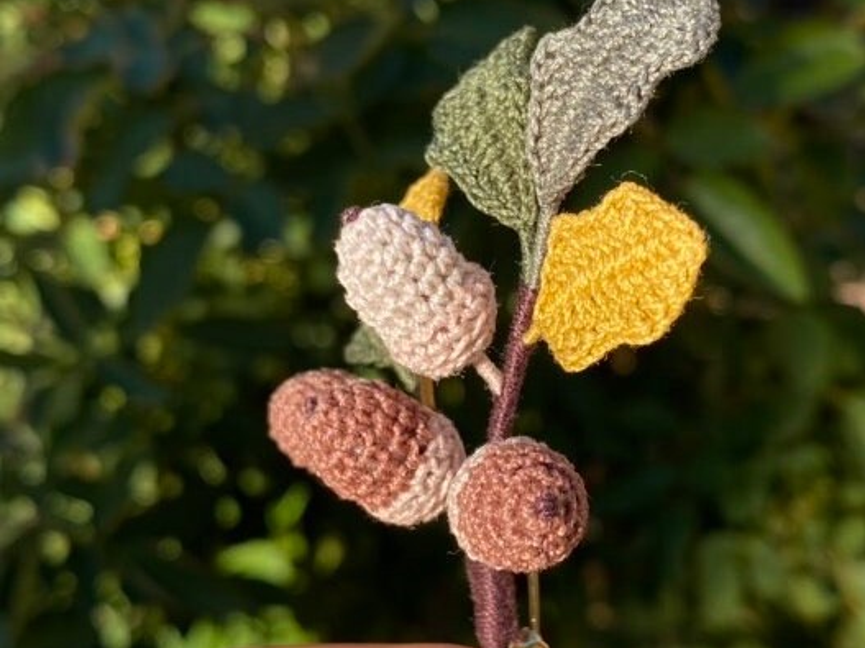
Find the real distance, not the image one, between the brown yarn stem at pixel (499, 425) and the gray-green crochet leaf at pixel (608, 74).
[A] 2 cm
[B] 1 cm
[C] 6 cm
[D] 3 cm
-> [D]
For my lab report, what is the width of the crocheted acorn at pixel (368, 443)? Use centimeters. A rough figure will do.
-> 1 cm
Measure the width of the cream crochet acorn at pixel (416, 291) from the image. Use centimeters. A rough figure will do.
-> 1 cm
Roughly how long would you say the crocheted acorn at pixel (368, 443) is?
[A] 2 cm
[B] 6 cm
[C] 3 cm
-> [A]
